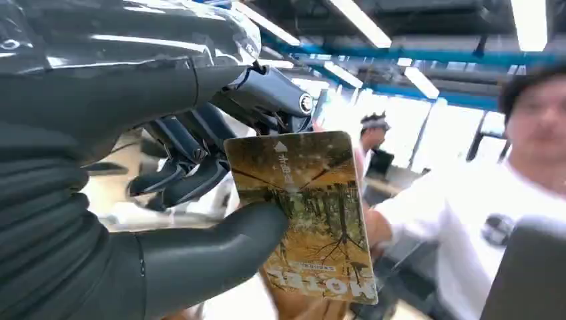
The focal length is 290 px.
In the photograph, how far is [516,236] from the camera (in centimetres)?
16.8

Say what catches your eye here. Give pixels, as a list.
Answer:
- card [314, 213]

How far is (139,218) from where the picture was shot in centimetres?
50.9

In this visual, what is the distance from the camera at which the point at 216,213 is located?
0.630m

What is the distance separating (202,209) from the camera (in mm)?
613
